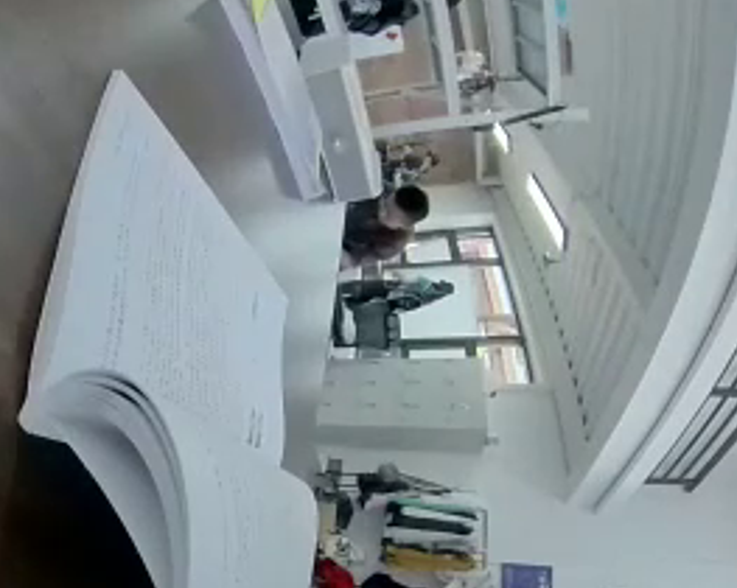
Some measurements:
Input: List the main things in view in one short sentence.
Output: There is a book on a table, a seated person, a chair, pale cabinets, windows, hanging clothes and ceiling lights.
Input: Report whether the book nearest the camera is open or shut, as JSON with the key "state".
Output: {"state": "open"}
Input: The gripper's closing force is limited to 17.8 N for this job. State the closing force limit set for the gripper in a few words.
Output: 17.8 N
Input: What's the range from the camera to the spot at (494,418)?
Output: 433 cm
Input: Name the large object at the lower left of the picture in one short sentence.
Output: It is a thick paperback-style book with printed white pages.
